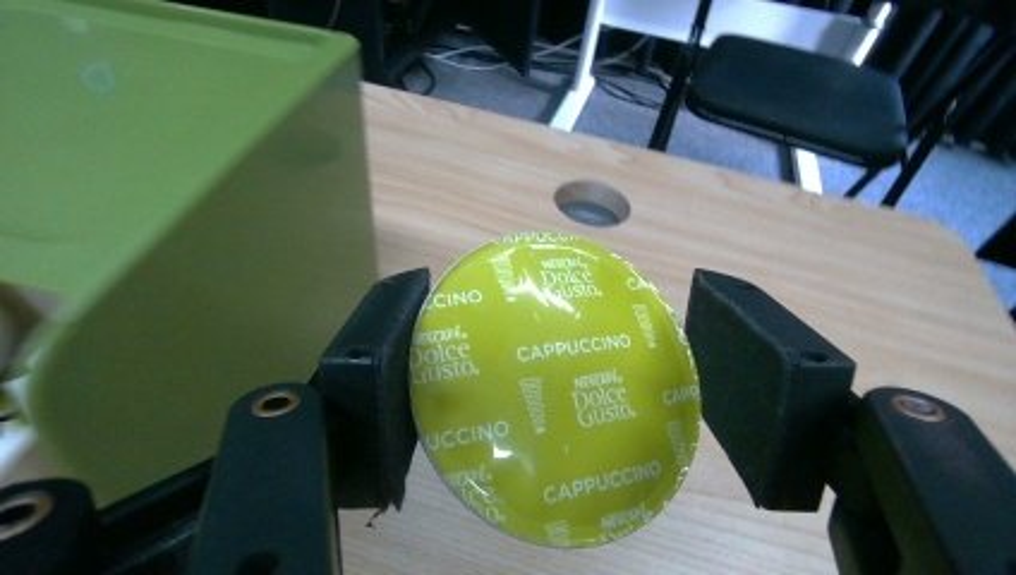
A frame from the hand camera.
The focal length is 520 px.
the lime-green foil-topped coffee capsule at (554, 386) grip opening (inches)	1.8
